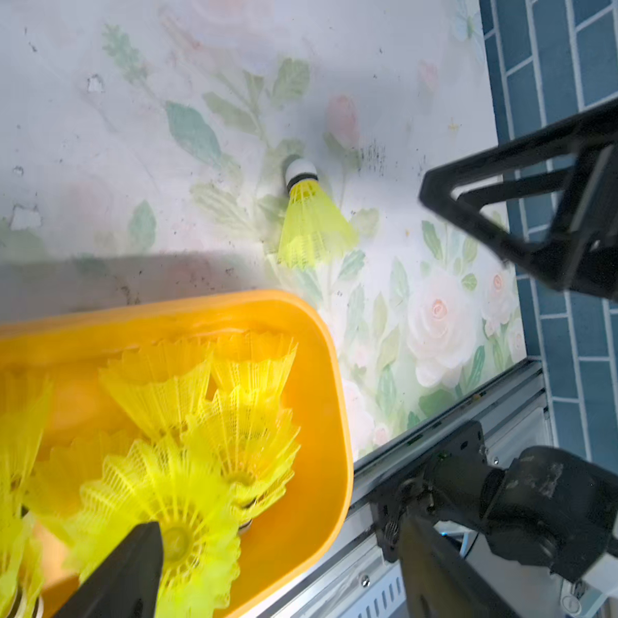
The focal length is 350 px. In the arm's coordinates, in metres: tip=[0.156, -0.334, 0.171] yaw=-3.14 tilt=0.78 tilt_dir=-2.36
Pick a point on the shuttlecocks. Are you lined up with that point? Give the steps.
Shuttlecocks: pixel (166, 481)
Spot straight below the gripper: (167, 443)
Error right in the image: about -0.003 m
Error up in the image: about -0.015 m
Image right, in the arm's axes = (cos(yaw), sin(yaw)) = (cos(-3.14), sin(-3.14)) = (-1.000, -0.002)
Image up, in the arm's axes = (-sin(yaw), cos(yaw)) = (0.002, -1.000)
Move = error right * image right + error up * image up = -0.003 * (-1.000, -0.002) + (-0.015) * (0.002, -1.000) = (0.003, 0.015) m
Target = tip + move = (0.156, -0.334) + (0.003, 0.015) = (0.159, -0.319) m
Length of the move = sqrt(0.003^2 + 0.015^2) = 0.015 m
Lined up (within 0.02 m)? 0.015 < 0.02, so yes
